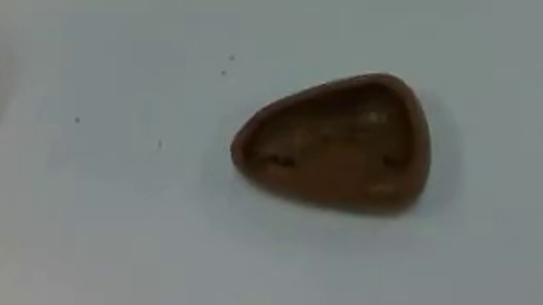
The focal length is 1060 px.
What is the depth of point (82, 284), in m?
0.48
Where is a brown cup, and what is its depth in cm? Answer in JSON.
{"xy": [336, 145], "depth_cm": 51.3}
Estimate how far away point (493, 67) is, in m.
0.56
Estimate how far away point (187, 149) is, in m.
0.53
